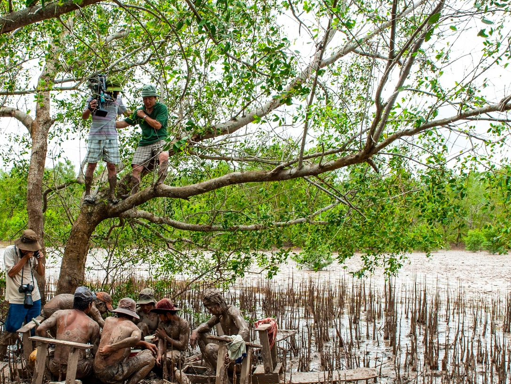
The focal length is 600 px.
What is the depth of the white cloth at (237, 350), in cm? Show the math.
Opposite edges: (237, 334), (237, 362)
True size ≈ 23.1 cm
Size in the image = 362 - 334 = 28 px
Distance from the camera = focal length · true size / size in the image = 600 · 23.1 / 28 = 495.0 cm
